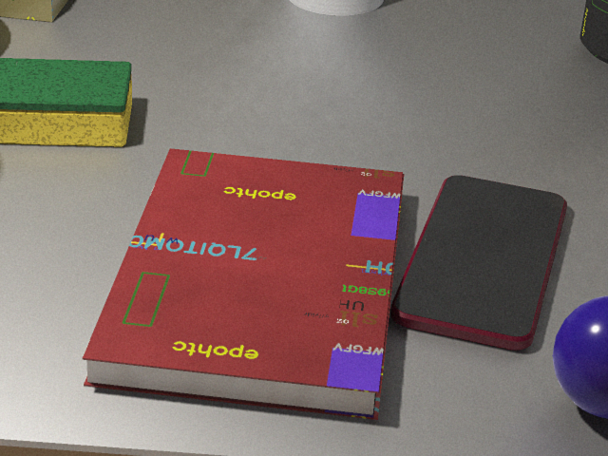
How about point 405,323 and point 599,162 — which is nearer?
point 405,323

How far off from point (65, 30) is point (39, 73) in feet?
0.44

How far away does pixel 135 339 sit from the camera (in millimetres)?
629

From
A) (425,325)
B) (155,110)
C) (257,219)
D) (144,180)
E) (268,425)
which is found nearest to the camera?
(268,425)

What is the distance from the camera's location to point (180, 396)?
621mm

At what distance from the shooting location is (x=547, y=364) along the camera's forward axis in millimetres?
656

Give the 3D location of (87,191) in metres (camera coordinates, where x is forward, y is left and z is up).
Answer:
(0.771, 0.124, 0.021)

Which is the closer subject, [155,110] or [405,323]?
[405,323]

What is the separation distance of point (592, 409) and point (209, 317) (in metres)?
0.18

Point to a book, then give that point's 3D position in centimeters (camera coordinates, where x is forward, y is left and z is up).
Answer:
(255, 286), at (67.0, 2.4, -2.9)

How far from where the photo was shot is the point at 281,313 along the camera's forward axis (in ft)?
2.14

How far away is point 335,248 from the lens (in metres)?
0.70

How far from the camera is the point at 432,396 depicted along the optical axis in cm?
63.1

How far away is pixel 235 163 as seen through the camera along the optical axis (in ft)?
2.54

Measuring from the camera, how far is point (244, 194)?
74.5 centimetres

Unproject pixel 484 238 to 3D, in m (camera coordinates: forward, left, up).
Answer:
(0.734, -0.099, -0.006)

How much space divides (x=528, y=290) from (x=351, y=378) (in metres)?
0.13

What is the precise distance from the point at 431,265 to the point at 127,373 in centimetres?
18.0
